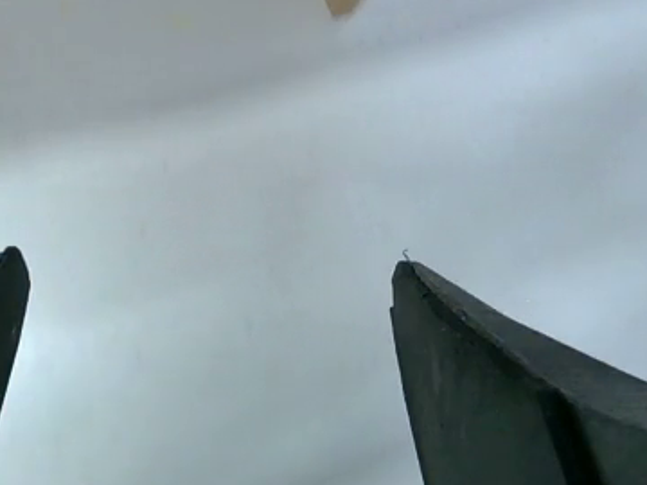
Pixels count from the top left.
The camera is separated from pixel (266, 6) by 44.3 cm.
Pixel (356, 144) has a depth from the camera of 43.9 cm.
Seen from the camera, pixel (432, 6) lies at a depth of 47.9 cm.
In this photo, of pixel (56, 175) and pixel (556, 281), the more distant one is pixel (556, 281).
